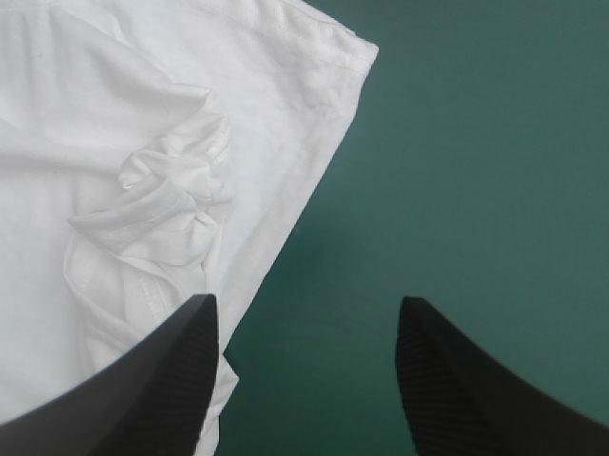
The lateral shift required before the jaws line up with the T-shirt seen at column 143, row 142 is 8.3 cm left.
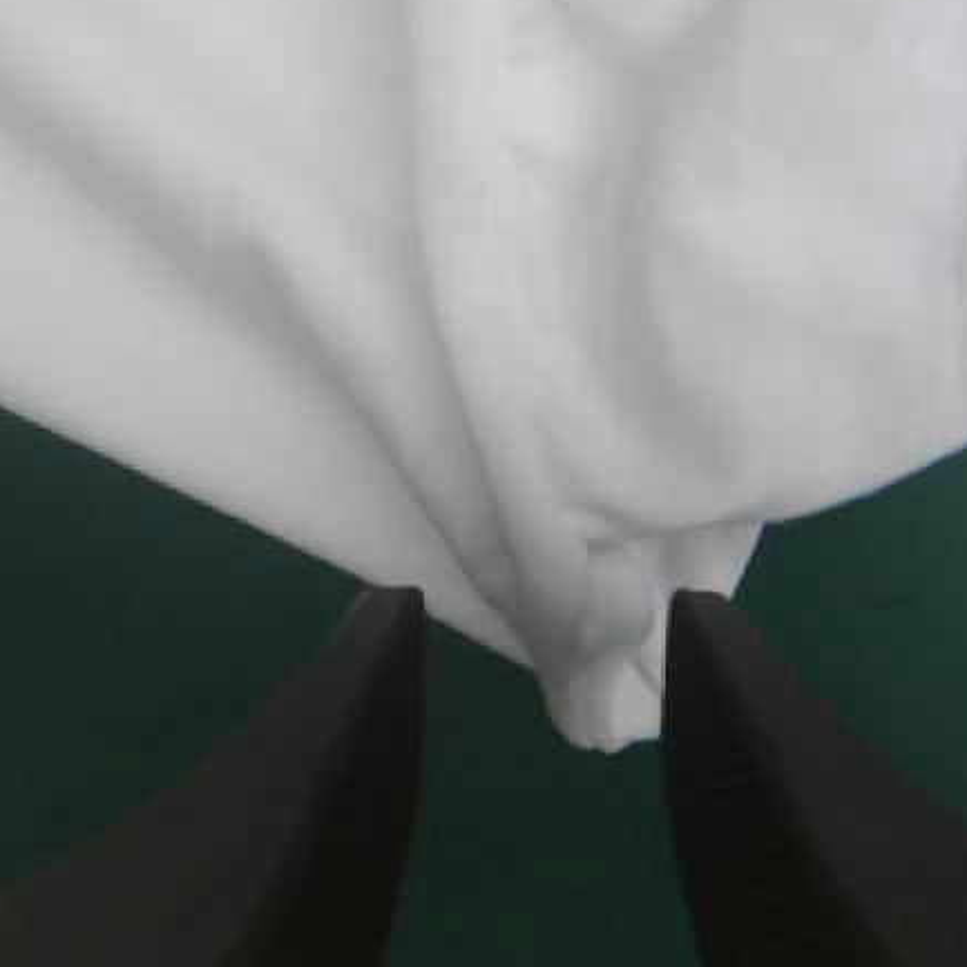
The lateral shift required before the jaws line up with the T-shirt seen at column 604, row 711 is 1.0 cm right.
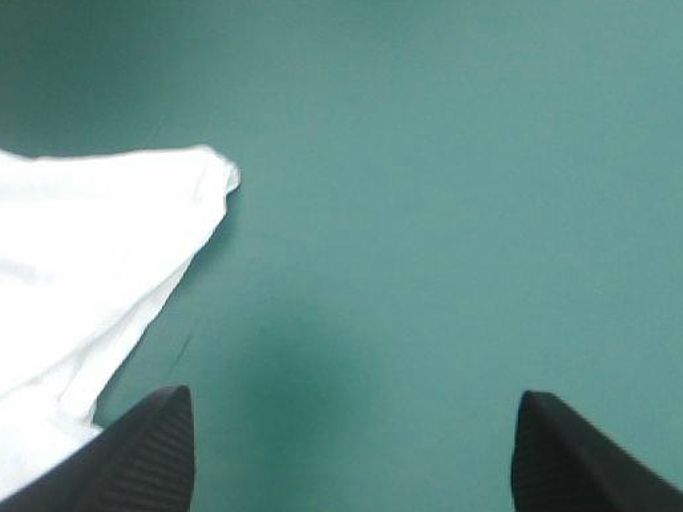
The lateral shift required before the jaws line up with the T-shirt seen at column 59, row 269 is 14.1 cm left.
